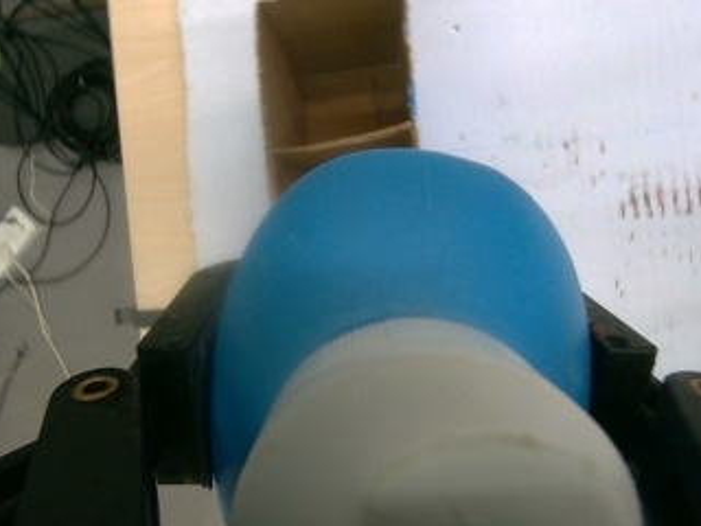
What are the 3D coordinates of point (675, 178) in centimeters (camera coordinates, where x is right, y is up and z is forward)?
(29.2, 7.6, 44.2)

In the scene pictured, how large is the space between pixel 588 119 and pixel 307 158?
28.4cm

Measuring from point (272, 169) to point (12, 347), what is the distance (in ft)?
3.921

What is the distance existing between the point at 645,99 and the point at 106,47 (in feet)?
3.430

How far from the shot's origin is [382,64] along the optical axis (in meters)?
0.445

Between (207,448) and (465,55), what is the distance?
0.456 m

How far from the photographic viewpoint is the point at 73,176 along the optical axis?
3.544ft

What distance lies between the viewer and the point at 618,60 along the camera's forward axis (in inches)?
17.29

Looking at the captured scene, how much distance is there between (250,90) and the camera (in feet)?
1.528

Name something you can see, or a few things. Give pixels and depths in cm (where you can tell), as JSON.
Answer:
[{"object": "box", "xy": [336, 93], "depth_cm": 45.5}, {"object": "bottle", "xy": [401, 268]}]

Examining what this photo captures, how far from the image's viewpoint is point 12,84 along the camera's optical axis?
104.4 centimetres

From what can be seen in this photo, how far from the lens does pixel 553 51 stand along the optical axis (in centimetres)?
44.4

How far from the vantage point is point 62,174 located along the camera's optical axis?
3.544 feet

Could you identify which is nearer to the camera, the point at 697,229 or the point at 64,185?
the point at 697,229

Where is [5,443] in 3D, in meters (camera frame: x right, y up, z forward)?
(-0.903, -0.474, 1.180)

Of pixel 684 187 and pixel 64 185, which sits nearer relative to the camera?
pixel 684 187

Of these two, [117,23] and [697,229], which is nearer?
[697,229]

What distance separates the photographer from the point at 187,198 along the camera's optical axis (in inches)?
19.27
